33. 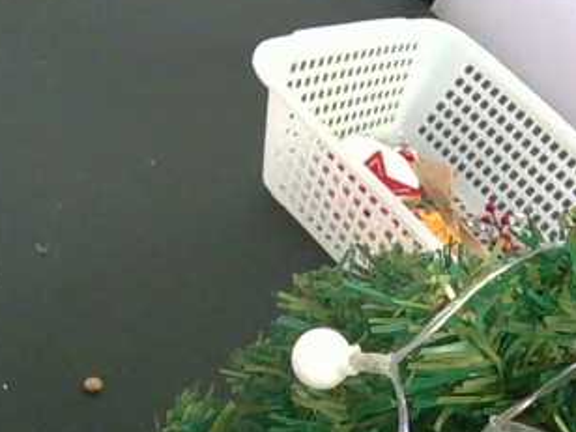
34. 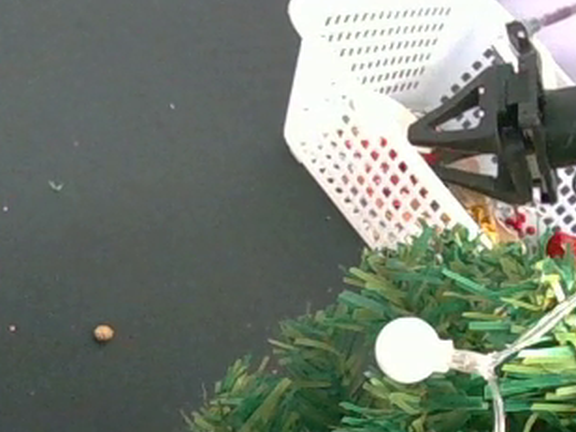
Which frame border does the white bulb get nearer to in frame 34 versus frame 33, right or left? right
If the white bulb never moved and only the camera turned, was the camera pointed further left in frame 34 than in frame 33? yes
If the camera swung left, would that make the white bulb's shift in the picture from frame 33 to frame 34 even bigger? yes
